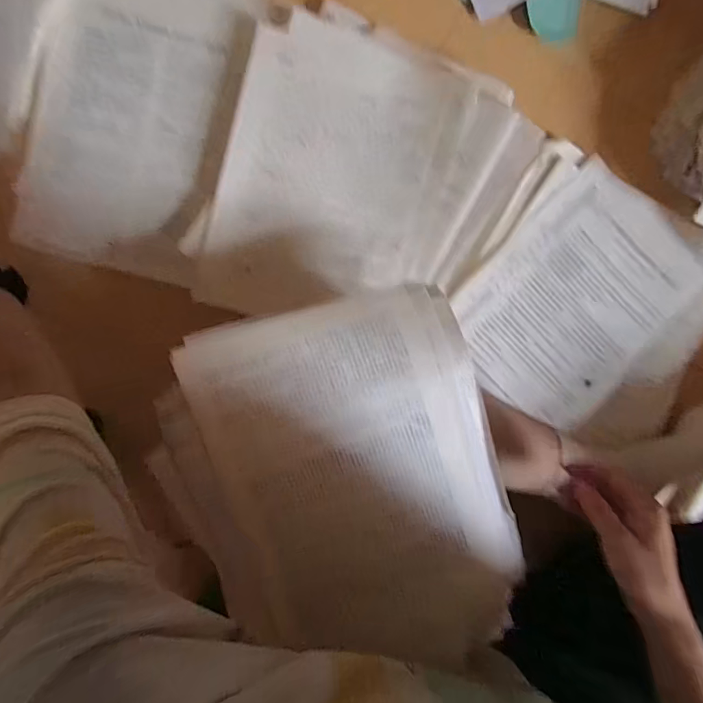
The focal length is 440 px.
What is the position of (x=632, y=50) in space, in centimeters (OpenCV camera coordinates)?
(29.5, -31.6, 46.2)

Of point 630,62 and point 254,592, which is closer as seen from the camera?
point 254,592

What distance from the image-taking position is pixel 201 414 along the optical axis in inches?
13.62

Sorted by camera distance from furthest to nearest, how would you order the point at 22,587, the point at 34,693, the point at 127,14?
the point at 127,14 > the point at 22,587 > the point at 34,693

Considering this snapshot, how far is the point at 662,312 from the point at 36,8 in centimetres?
71.0

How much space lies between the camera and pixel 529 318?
49.6 centimetres

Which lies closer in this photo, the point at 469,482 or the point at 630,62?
the point at 469,482

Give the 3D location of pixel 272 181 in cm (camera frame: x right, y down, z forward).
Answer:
(-7.8, -16.8, 43.6)

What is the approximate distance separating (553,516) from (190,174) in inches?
20.51

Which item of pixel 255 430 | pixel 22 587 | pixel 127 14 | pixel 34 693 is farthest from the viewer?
pixel 127 14

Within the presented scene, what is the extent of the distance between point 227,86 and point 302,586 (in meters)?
0.483

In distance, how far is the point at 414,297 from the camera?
0.370 m

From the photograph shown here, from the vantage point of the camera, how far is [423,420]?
361mm

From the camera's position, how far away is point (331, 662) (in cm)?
24.7

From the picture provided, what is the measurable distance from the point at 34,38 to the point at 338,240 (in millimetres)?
349

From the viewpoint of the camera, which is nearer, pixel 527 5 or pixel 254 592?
pixel 254 592

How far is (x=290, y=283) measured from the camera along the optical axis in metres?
0.456

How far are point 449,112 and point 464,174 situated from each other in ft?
0.198

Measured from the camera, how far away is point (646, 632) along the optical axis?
13.15 inches

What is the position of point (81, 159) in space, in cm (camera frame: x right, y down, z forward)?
(-27.6, -19.6, 45.1)

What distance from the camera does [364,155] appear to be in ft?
1.443

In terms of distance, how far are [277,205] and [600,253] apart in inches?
13.92

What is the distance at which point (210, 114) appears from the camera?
453 millimetres
